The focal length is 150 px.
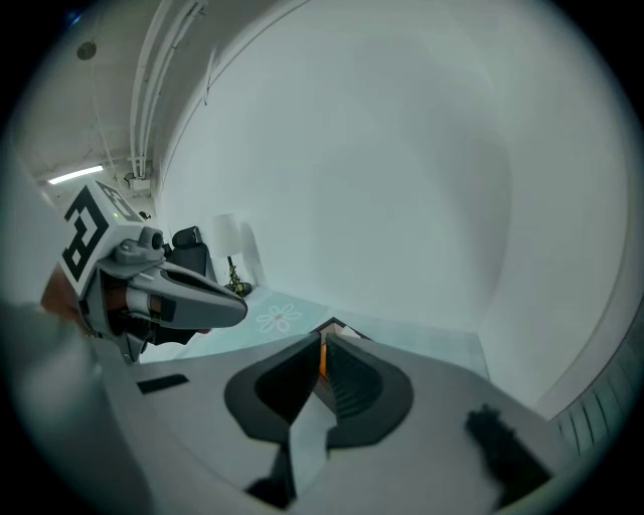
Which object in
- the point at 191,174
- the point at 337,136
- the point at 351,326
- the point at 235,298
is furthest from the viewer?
the point at 191,174

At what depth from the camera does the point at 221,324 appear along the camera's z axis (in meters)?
0.115

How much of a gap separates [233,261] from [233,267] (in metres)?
0.202

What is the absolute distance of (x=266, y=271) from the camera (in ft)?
2.207

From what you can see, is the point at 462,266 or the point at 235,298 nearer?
the point at 235,298

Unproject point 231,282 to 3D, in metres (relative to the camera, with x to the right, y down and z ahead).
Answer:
(-0.430, 0.119, 0.653)

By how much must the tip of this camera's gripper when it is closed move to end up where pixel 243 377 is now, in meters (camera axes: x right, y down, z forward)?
(-0.026, -0.004, -0.059)

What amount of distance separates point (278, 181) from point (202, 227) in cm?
90.0

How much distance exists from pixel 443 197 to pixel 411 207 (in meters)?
0.078

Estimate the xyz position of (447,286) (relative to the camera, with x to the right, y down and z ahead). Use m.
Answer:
(0.315, 0.074, 0.319)

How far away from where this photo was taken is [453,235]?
286 mm

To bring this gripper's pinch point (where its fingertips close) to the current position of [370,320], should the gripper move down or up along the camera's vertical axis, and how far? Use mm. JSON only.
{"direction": "down", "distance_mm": 145}

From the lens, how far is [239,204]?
0.641 meters

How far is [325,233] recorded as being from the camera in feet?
1.511

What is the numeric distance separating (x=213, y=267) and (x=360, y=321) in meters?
1.152

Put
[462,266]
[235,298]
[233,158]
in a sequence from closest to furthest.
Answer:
[235,298] < [462,266] < [233,158]

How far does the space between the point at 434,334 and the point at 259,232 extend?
0.720 metres

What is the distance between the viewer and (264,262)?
661 millimetres

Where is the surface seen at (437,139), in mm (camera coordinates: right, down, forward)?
(256, -264, 241)

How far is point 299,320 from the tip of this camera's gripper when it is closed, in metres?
0.406

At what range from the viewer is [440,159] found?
253 millimetres

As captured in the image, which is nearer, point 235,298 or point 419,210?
point 235,298

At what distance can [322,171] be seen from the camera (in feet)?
1.329

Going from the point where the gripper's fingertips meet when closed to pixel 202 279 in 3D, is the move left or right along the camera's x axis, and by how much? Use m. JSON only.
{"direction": "left", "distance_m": 0.118}

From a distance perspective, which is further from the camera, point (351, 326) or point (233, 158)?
point (233, 158)

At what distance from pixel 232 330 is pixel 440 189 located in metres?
0.704

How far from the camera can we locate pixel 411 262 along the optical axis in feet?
1.166
